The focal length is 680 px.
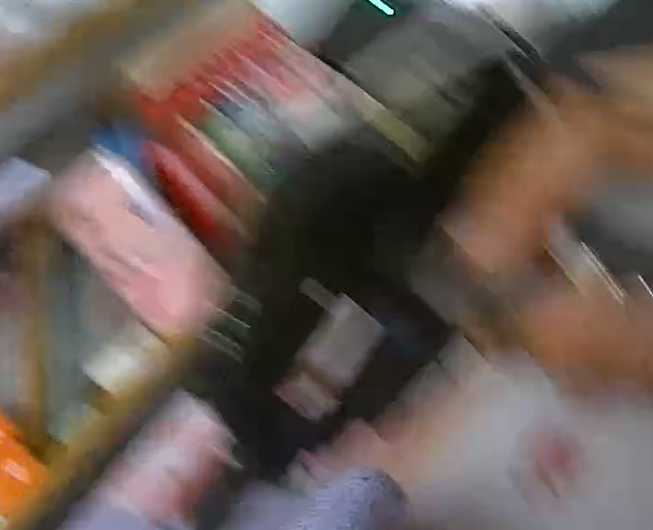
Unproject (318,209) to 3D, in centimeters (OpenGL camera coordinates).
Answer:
(-0.2, 1.4, -16.7)

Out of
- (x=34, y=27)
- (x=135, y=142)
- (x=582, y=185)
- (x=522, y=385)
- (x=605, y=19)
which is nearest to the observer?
(x=582, y=185)

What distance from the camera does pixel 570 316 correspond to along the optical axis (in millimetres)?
152

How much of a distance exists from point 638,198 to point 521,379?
0.131m

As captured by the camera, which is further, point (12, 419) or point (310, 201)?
point (12, 419)

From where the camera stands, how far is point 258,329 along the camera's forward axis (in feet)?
0.588

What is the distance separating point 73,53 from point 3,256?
0.208 meters

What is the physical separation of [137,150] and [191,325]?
199 mm

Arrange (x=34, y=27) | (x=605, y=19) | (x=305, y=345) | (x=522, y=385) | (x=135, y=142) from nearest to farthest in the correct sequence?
(x=305, y=345)
(x=522, y=385)
(x=605, y=19)
(x=34, y=27)
(x=135, y=142)

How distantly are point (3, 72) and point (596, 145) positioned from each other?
531 millimetres

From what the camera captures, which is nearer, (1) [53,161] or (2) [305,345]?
(2) [305,345]

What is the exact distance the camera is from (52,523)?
0.520 meters

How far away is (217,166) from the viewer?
2.531ft

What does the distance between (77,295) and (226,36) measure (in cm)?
33.6

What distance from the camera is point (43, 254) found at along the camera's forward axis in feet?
1.940

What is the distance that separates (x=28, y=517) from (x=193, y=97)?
17.86 inches

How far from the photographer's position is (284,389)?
0.197m

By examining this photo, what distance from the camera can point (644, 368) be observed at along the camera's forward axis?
0.469ft

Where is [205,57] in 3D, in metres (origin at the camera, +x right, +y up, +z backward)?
(-0.128, 0.233, -0.720)

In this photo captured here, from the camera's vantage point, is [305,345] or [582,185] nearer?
[582,185]

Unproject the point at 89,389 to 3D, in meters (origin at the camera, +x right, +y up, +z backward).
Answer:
(-0.215, -0.106, -0.587)

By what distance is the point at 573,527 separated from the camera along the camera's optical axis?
18.1 centimetres

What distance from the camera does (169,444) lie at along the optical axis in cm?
47.7
